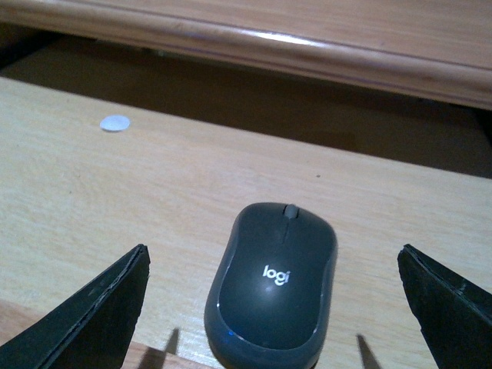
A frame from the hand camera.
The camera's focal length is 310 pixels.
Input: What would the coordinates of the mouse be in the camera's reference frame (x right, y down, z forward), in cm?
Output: (1.2, 4.2, 13.2)
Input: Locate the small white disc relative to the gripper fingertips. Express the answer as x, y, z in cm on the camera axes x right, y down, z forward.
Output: (-12.0, -7.8, 16.3)
